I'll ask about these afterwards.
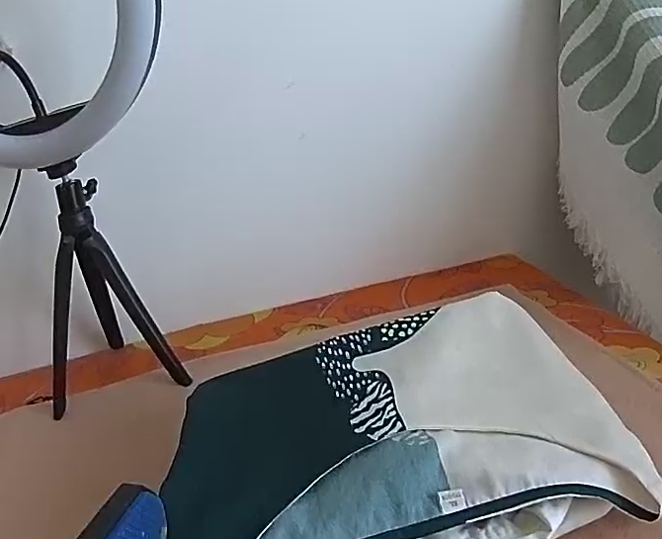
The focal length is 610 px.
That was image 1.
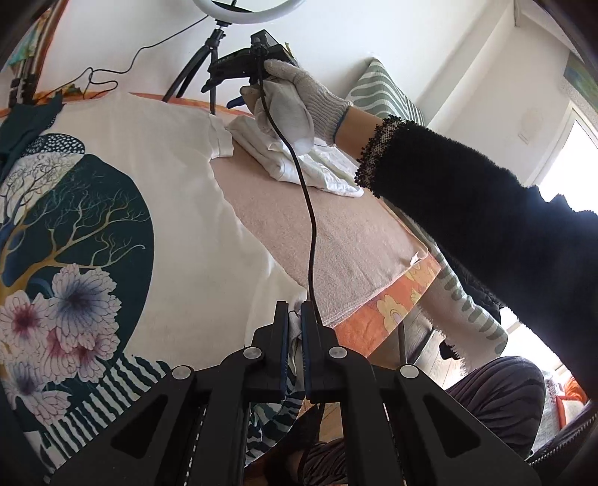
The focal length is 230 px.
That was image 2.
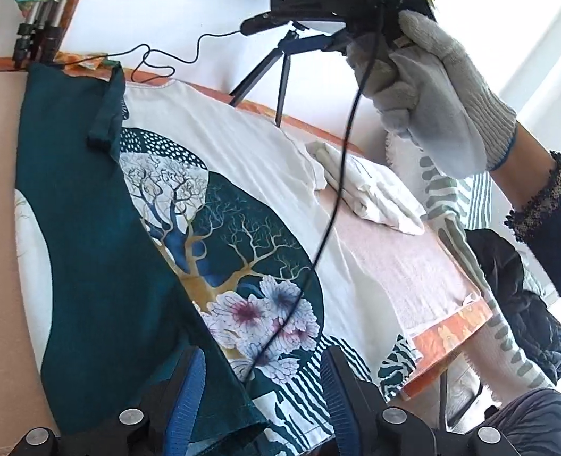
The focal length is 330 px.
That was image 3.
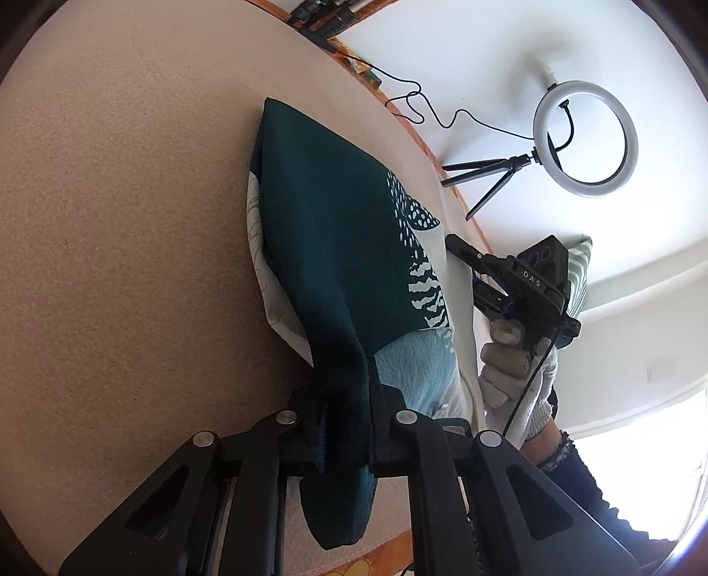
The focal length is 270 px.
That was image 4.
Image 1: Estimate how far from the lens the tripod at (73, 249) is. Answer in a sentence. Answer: Its depth is about 52.5 cm.
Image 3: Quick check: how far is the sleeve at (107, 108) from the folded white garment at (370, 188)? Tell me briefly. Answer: Estimated: 41.0 cm.
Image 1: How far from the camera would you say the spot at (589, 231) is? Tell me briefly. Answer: Looks like 67.2 cm.
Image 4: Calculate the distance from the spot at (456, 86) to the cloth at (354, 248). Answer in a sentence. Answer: That's roughly 48.1 cm.
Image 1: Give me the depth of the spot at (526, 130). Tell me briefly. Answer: Close to 74.0 cm.
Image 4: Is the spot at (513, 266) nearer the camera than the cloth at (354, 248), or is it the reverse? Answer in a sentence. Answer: It's the cloth at (354, 248).
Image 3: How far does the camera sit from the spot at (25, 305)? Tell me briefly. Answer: 15.5 cm.
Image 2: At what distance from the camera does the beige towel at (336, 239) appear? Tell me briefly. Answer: Roughly 30.0 cm from the viewpoint.
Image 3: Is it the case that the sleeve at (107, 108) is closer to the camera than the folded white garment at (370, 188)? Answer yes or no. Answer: yes
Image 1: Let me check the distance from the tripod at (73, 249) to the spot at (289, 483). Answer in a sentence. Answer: It comes to 32.4 cm.
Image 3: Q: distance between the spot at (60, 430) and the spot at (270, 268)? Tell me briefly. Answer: 22.9 cm or so.
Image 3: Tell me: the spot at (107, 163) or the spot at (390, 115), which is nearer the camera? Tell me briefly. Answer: the spot at (390, 115)
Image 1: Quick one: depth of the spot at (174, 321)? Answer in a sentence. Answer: It's 67.6 cm away.
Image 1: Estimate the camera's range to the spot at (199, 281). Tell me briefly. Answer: Approximately 67.2 cm.
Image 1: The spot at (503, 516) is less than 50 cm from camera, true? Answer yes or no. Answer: yes
